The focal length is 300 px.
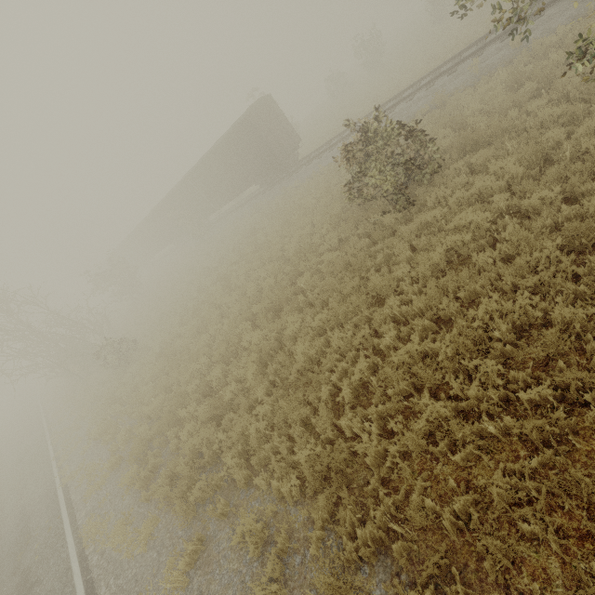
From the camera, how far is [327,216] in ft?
41.2

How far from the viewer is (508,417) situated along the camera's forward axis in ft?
13.0

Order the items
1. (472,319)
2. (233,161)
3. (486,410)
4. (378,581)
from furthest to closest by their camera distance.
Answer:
(233,161)
(472,319)
(486,410)
(378,581)

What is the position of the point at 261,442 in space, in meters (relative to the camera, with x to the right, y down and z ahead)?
(-0.79, 3.20, 6.54)

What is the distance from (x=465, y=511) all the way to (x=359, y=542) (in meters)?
1.46

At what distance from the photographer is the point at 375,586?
3.78 metres

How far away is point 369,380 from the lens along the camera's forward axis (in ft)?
18.6

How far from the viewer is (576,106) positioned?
6.94 m

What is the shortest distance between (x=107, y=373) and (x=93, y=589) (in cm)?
1374

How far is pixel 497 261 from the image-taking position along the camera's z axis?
5.75 metres

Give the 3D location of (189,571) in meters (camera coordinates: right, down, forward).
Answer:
(-2.05, 5.19, 5.64)

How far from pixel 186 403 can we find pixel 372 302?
6.86m

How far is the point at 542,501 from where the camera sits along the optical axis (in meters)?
3.08

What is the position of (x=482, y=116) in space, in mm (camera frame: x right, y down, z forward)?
(6319, -6192, 10188)

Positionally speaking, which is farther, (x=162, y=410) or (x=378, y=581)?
(x=162, y=410)

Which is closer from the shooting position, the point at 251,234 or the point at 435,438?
the point at 435,438

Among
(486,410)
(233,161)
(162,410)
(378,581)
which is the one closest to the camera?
(378,581)

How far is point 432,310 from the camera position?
20.5 feet

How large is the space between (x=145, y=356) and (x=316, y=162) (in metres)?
15.8

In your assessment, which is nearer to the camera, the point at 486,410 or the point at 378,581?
the point at 378,581

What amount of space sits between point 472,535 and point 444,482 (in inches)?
27.5

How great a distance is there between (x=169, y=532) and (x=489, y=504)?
21.6 ft

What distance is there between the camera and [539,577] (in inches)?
122
